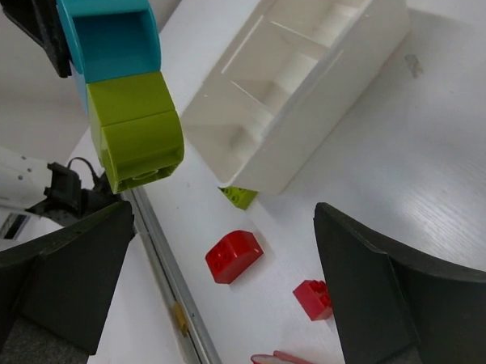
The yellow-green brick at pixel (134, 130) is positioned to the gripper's left.
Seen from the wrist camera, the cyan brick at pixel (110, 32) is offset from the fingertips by 4 cm left.
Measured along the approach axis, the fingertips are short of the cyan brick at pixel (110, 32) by 4 cm.
